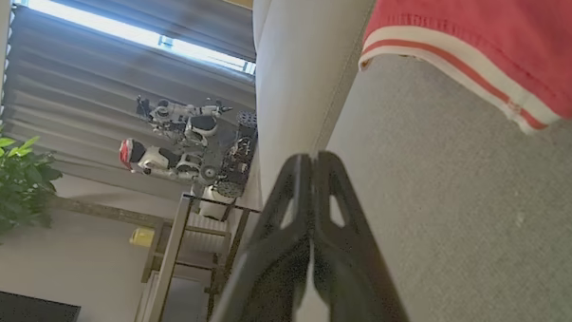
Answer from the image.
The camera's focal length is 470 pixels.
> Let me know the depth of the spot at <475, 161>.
roughly 22.3 cm
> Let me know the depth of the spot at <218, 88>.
roughly 408.7 cm
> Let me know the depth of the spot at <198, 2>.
roughly 375.4 cm
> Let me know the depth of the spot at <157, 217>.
roughly 383.9 cm
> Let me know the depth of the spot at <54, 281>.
roughly 321.1 cm
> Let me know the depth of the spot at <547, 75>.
roughly 15.4 cm
